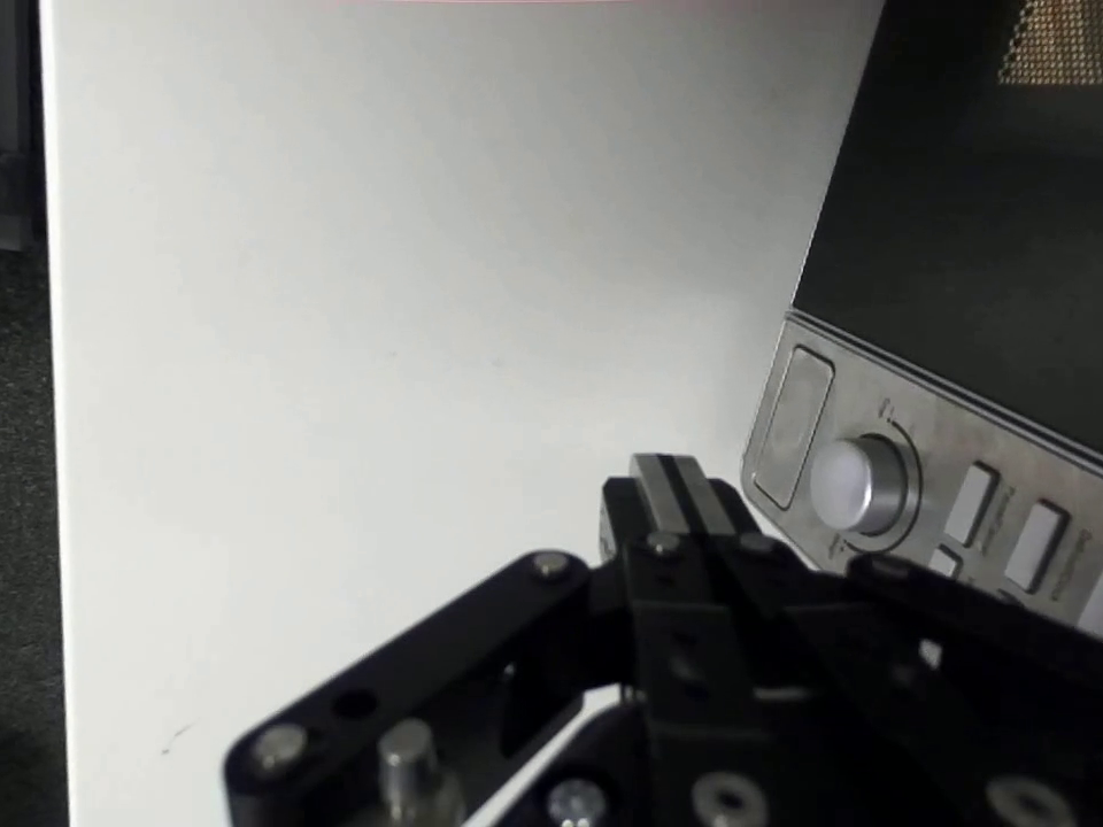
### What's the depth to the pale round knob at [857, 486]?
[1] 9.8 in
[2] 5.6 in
[1]

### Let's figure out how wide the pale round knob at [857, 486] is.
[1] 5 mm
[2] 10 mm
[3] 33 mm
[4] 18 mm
[3]

